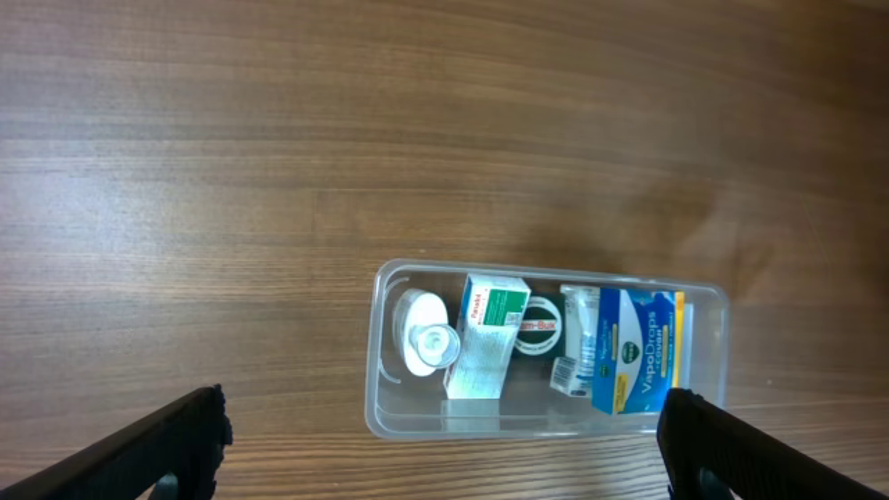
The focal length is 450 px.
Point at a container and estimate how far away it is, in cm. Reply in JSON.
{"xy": [417, 425], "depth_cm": 43.0}
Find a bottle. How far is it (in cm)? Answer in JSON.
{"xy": [427, 345], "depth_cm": 34.6}
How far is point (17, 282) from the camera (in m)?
0.357
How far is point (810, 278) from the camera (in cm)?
55.4
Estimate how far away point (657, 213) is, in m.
0.502
